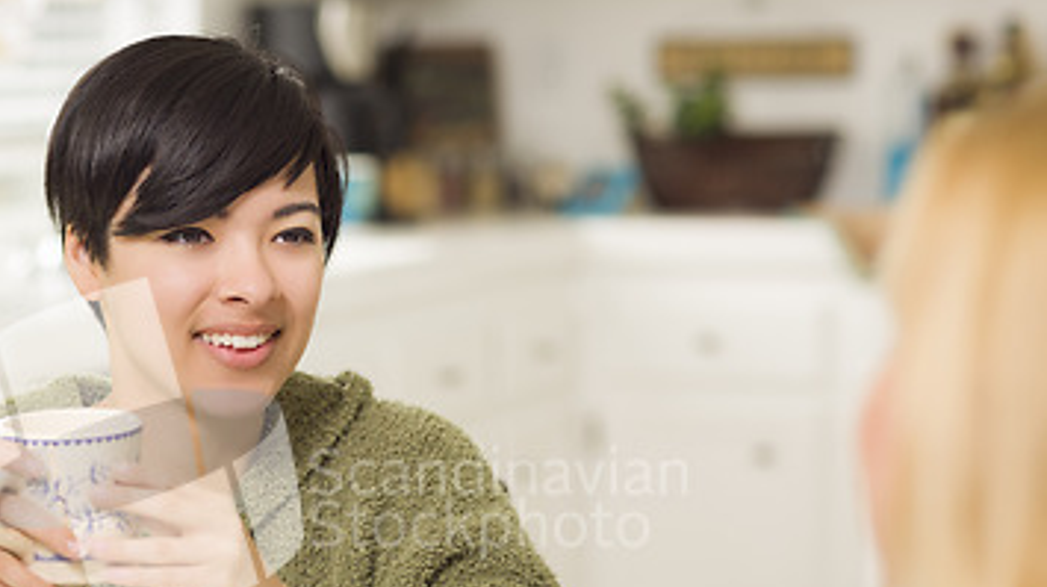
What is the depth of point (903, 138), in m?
3.939
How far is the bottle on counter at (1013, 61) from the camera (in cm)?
377.1
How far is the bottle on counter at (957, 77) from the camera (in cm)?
382.5
